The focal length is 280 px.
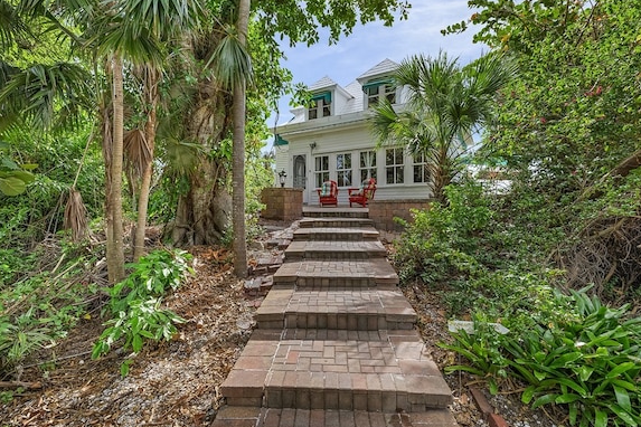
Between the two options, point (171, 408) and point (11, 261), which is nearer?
point (171, 408)

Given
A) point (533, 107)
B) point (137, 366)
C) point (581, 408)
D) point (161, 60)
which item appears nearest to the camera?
point (581, 408)

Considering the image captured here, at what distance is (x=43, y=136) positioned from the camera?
3.30m

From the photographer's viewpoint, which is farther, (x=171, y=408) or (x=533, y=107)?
(x=533, y=107)

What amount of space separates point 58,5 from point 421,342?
4891mm

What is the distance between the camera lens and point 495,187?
422 cm

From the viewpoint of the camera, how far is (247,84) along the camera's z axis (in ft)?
13.3

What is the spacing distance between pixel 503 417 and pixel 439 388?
496 millimetres

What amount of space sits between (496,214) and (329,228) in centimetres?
272

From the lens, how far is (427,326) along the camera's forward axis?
9.60 feet

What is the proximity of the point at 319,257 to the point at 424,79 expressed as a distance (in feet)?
13.1

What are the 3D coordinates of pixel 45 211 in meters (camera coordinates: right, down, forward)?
(-5.17, -0.03, 5.17)

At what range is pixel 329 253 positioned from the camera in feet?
14.0

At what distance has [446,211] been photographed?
4.09 metres

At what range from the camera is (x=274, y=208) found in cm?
690

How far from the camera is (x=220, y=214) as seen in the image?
5086 millimetres

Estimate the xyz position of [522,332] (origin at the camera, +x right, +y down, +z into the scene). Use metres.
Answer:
(1.68, 0.99, 2.40)

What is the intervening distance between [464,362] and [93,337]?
3.76 meters

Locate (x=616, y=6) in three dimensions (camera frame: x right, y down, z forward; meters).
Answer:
(3.03, -2.12, 2.91)

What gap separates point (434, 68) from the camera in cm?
529

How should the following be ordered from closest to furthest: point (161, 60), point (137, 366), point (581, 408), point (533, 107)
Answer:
point (581, 408) < point (137, 366) < point (161, 60) < point (533, 107)

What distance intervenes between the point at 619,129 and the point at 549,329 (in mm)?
2607
